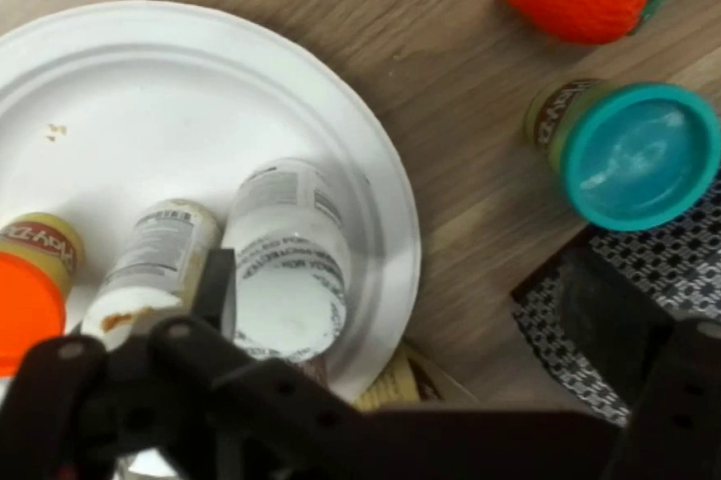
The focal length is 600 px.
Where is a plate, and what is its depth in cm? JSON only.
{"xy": [150, 110], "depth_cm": 24.8}
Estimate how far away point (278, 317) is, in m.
0.186
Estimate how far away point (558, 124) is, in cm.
21.8
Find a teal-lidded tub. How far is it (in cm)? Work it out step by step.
Position in the image: (630, 154)
Edges: (619, 230), (625, 85)
Span in pixels = √((625 − 619)² + (230 − 85)²) = 145 px
Real span ≈ 5.0 cm
Distance from the camera = focal length × real span / span in pixels = 600 × 5.0 / 145 = 20.7 cm
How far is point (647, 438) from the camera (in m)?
0.079
